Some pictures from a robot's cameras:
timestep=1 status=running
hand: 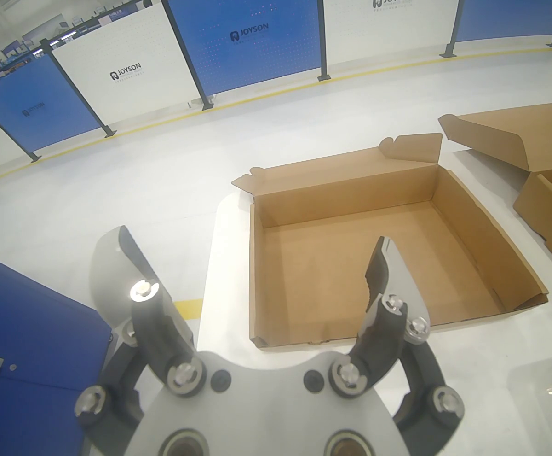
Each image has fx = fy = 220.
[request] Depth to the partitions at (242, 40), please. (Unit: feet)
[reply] 7.5 ft
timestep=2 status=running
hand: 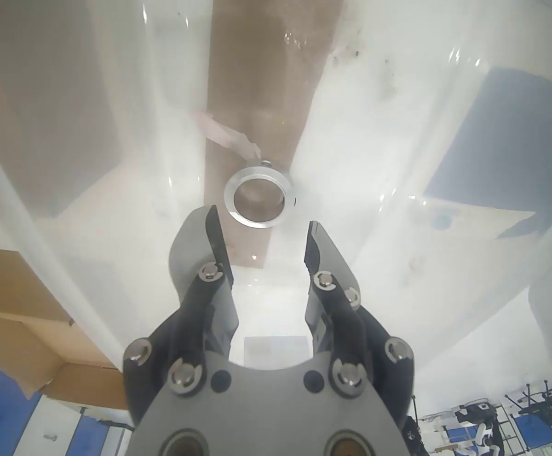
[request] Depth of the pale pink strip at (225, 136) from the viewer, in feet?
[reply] 0.5 ft
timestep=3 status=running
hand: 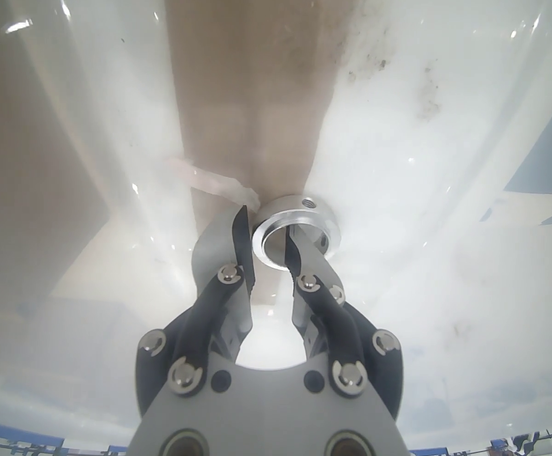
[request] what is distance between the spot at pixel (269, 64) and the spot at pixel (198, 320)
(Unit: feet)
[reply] 0.3 ft
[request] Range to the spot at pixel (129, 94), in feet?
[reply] 0.3 ft
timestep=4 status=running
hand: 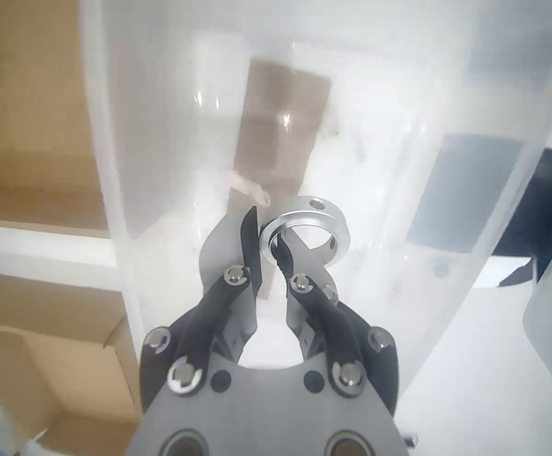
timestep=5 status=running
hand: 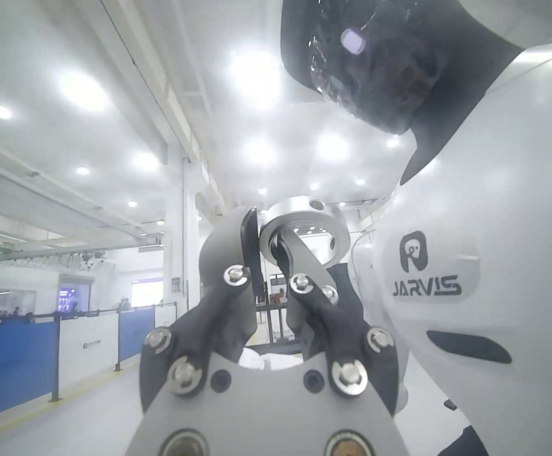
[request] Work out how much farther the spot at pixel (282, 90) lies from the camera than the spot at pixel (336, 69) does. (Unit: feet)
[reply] 14.7 ft
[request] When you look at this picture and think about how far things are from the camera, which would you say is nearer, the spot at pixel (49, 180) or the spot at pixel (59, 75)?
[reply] The spot at pixel (59, 75)
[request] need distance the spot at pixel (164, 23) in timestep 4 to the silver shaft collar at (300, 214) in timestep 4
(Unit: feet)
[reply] 0.5 ft
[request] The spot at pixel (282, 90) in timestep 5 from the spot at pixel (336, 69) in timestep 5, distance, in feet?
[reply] 17.3 ft
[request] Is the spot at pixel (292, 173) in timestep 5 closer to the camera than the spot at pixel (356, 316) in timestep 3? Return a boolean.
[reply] False
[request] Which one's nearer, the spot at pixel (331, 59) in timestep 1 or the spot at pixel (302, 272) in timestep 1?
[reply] The spot at pixel (302, 272) in timestep 1
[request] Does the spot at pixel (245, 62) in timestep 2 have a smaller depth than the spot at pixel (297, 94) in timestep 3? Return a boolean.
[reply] False
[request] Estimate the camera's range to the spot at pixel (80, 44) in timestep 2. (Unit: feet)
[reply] 0.3 ft
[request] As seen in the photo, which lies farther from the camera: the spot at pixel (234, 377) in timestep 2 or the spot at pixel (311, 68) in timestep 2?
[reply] The spot at pixel (311, 68) in timestep 2
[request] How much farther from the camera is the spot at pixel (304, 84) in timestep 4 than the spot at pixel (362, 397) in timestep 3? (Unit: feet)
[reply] 0.4 ft
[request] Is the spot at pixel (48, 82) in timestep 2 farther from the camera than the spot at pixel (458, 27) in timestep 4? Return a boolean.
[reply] False
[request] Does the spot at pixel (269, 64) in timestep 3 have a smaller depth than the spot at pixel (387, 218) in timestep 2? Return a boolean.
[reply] True
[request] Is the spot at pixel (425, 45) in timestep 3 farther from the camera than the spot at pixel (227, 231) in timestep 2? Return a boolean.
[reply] False
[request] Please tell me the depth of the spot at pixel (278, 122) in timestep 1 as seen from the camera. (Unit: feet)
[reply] 7.1 ft
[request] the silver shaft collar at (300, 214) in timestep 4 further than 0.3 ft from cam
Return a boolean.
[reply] True
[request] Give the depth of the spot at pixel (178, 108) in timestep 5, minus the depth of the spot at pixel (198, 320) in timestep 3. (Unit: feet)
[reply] 14.1 ft
